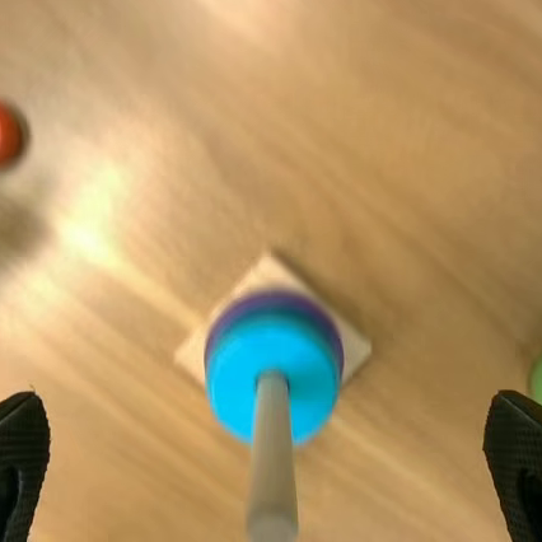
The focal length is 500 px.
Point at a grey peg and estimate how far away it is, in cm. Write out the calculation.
Location: (271, 467)
Edge pixels: (251, 456), (293, 456)
Span in the image = 293 - 251 = 42 px
True span: about 1.3 cm
Depth = focal length * true span / span in the image = 500 * 1.3 / 42 = 15.5 cm
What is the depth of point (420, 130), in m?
0.299
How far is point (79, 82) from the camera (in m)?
0.299
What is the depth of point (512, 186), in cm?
30.1
